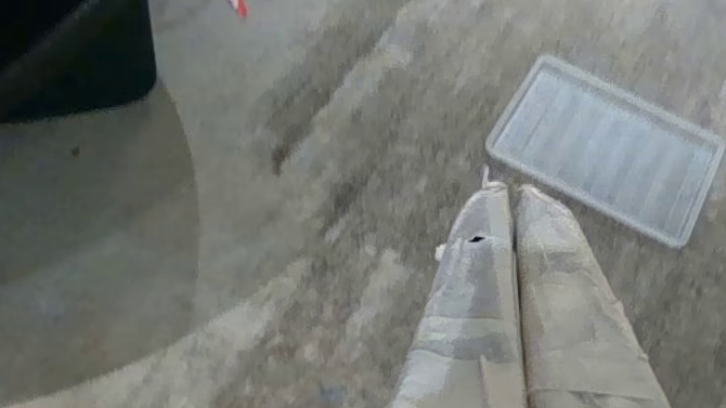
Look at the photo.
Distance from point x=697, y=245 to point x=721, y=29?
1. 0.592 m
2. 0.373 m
2
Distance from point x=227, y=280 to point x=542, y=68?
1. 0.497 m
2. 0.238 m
1
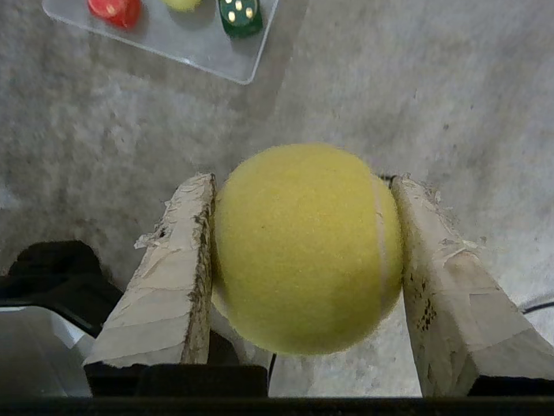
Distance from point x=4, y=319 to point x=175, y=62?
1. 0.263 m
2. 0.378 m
2
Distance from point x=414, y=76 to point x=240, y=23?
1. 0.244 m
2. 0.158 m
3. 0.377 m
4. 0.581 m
1
